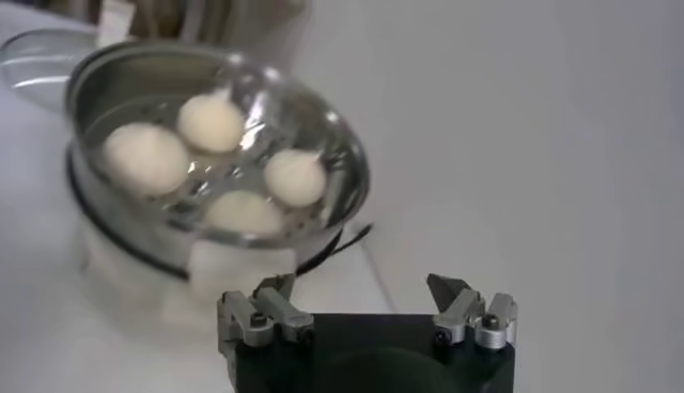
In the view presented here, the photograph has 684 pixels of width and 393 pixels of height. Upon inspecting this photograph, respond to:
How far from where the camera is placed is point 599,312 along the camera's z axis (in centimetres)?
34.6

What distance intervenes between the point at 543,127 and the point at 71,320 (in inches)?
21.64

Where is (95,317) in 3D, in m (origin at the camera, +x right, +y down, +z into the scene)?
(-0.262, 0.122, 0.367)

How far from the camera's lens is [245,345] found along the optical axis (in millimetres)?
144

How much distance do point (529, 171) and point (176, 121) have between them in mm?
404

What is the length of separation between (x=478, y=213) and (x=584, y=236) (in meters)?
0.14

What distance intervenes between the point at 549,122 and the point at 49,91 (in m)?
0.69

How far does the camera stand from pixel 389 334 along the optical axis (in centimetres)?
15.2

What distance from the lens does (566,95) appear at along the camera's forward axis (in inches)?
15.09

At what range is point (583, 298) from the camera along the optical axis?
0.36m

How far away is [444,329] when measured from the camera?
147 millimetres

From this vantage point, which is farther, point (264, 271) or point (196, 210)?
point (196, 210)

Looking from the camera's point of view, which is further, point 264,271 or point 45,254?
point 45,254

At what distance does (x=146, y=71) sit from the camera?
36.9 cm

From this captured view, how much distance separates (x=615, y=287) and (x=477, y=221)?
174mm

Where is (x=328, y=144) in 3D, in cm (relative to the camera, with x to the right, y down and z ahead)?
(-2.0, -6.4, 40.9)

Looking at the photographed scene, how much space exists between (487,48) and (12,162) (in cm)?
62.8

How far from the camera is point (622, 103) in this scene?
33.6 centimetres

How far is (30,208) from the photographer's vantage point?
0.41 meters

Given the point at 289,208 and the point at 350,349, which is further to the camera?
the point at 289,208

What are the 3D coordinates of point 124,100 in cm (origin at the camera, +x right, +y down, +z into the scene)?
(-22.5, -10.1, 35.7)

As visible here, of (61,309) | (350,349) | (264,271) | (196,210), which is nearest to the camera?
(350,349)

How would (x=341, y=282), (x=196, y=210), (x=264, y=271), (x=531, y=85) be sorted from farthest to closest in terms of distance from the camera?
(x=341, y=282) → (x=531, y=85) → (x=196, y=210) → (x=264, y=271)
